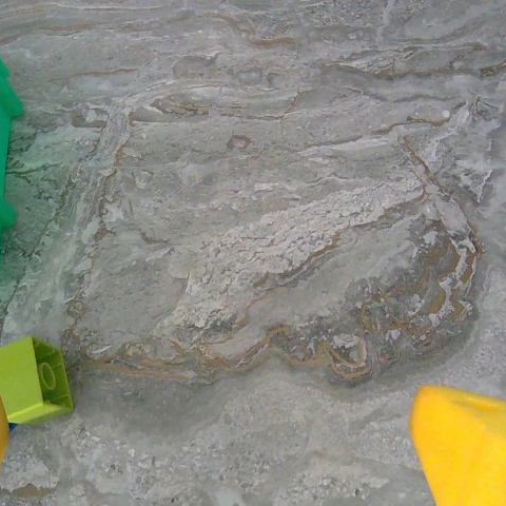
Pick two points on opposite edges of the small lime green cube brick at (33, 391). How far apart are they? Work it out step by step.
Physical size: about 3.7 cm
Edge pixels: (16, 340), (43, 419)
Apparent size = sqrt((43 - 16)^2 + (419 - 340)^2) = 83 px
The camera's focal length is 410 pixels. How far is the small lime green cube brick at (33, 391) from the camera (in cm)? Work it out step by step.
Distance = focal length * physical size / apparent size = 410 * 3.7 / 83 = 18.3 cm
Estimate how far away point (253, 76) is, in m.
0.276
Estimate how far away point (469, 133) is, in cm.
23.5
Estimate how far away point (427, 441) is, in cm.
8.8
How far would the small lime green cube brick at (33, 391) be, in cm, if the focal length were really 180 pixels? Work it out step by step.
Distance = focal length * physical size / apparent size = 180 * 3.7 / 83 = 8.0 cm
